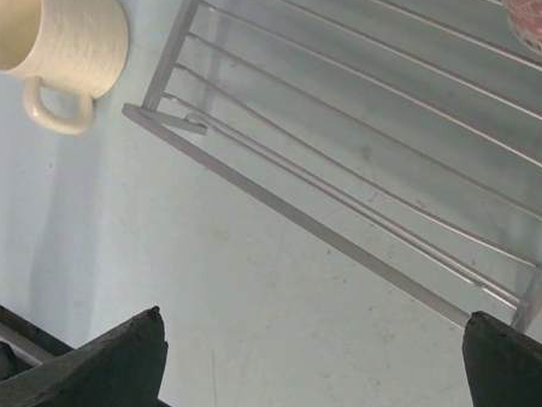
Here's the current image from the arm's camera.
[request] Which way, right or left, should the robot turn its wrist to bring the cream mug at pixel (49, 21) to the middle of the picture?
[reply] left
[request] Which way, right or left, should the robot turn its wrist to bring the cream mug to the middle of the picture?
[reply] left
